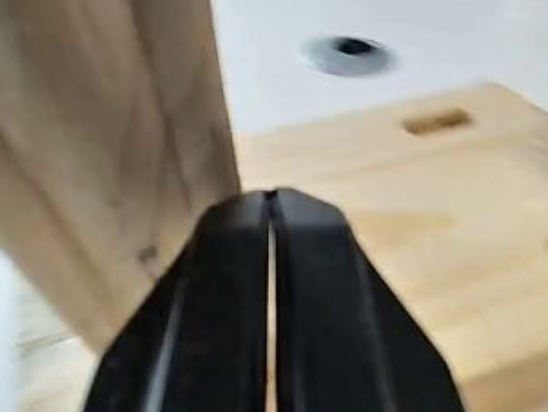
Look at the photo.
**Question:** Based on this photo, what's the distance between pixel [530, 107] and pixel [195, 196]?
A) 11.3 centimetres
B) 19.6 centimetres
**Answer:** B)

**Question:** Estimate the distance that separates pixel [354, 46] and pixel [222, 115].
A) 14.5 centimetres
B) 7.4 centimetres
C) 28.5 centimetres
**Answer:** C)

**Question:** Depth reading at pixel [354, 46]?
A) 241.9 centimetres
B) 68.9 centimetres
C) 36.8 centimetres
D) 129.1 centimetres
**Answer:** C)

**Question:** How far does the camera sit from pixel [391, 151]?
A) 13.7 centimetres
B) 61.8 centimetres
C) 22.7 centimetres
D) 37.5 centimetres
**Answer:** C)

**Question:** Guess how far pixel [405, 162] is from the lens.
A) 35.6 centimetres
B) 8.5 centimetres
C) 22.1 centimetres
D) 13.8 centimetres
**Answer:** C)

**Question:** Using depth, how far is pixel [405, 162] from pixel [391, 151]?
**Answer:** 0.9 centimetres

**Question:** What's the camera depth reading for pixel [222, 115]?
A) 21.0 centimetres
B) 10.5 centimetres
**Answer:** B)

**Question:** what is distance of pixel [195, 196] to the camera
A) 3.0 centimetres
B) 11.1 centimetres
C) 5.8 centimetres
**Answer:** B)

